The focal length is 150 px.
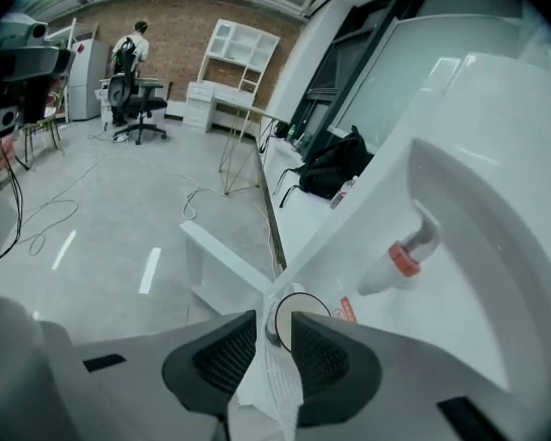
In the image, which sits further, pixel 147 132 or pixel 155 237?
pixel 147 132

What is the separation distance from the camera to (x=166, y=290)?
54.4 centimetres

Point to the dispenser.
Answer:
[490,176]

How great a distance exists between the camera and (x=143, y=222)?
73.2 cm

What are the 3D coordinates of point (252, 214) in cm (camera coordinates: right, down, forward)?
(-19.0, -5.1, 124.1)

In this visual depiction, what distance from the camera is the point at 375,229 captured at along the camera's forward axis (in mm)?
152

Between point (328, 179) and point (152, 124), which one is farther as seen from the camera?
point (152, 124)

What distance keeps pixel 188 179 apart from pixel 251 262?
92.6 centimetres

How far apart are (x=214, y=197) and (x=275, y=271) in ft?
2.527

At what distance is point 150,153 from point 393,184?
1.977m

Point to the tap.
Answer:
(400, 259)

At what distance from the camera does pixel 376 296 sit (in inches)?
5.40

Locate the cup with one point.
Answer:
(301, 317)

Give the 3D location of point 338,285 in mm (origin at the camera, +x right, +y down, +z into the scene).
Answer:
(88, 88, 191)

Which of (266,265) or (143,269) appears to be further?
(266,265)

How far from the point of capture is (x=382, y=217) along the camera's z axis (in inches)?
5.71

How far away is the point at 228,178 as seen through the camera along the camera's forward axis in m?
1.507

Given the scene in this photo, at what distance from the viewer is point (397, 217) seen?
0.437 feet

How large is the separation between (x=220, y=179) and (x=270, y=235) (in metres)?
0.769

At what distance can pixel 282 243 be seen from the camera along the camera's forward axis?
0.984m
